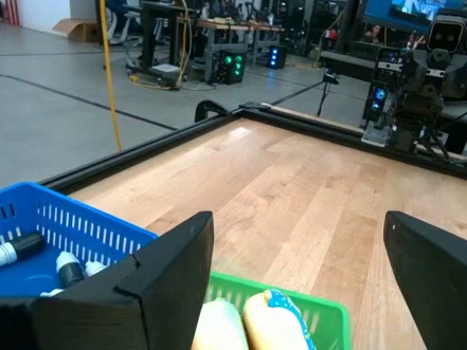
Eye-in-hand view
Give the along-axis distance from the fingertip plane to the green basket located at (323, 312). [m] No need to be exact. 0.09
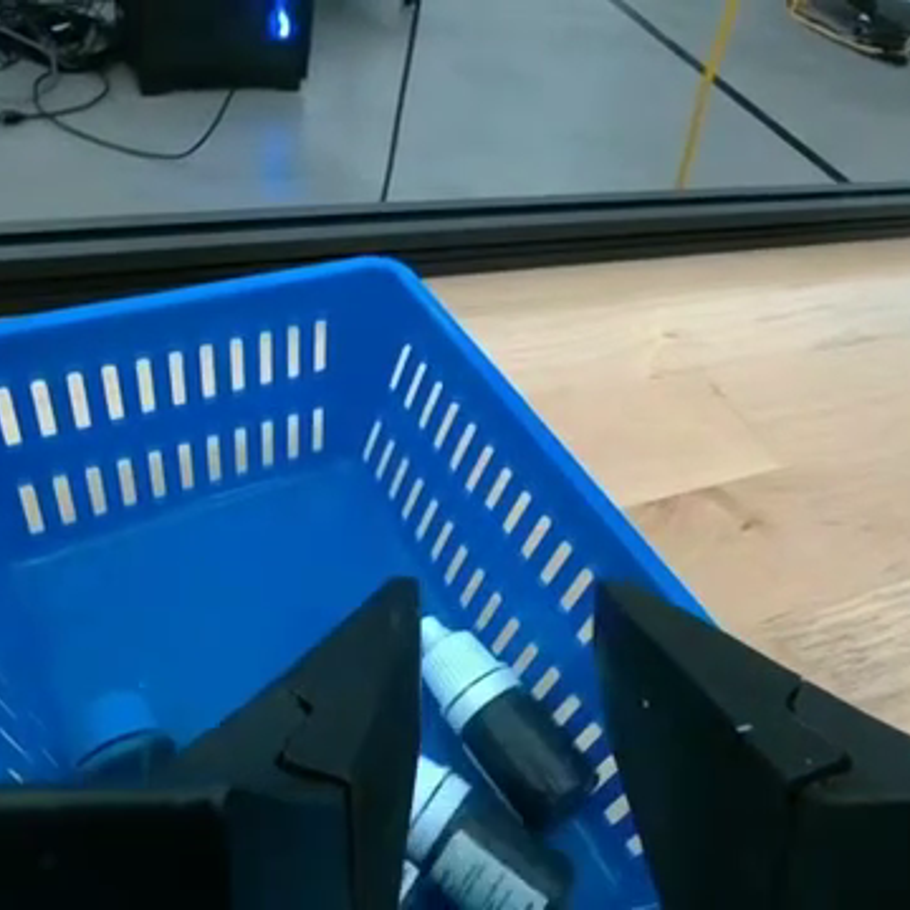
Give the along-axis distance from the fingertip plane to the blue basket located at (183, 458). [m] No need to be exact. 0.10
